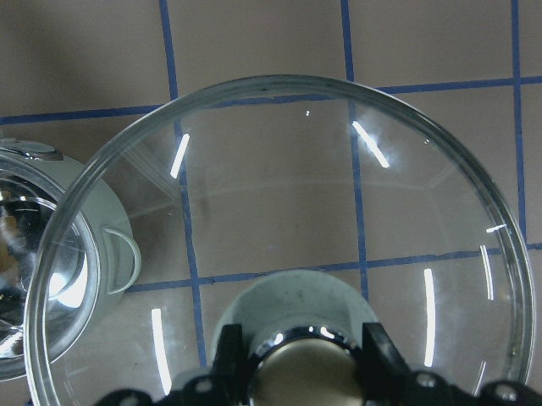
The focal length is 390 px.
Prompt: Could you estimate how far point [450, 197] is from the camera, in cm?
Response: Its depth is about 55.1 centimetres.

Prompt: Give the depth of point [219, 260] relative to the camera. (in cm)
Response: Close to 54.3 centimetres.

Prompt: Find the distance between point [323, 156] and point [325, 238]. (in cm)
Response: Estimated: 11.4 centimetres.

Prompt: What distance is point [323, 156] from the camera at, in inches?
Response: Depth: 21.2 inches.

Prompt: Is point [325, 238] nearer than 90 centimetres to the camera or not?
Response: yep

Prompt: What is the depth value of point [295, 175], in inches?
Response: That's 21.2 inches.

